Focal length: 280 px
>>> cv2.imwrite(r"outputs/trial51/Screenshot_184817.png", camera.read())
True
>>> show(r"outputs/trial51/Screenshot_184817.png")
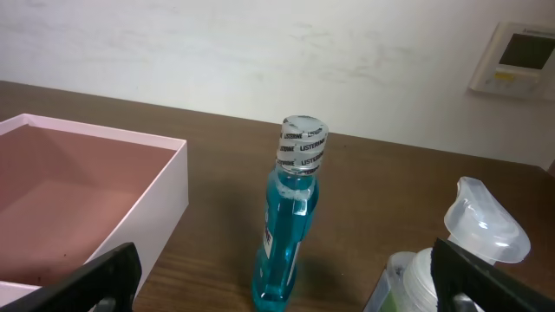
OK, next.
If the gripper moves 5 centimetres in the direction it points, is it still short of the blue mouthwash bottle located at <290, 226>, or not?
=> Yes
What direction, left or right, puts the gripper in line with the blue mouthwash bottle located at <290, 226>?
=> Right
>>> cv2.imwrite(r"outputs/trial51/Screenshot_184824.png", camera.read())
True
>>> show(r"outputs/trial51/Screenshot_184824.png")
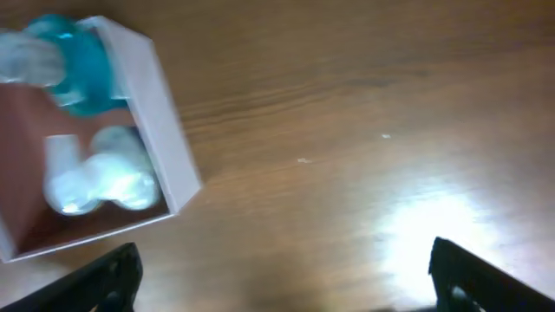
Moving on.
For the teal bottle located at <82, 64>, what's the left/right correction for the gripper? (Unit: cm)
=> 15.1 centimetres left
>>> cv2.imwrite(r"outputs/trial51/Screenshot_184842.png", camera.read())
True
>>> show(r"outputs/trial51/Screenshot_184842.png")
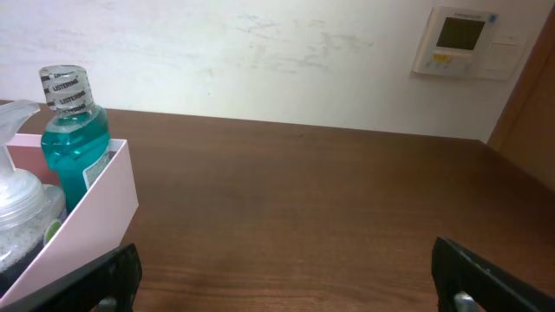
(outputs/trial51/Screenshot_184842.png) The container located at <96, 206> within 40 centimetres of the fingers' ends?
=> Yes
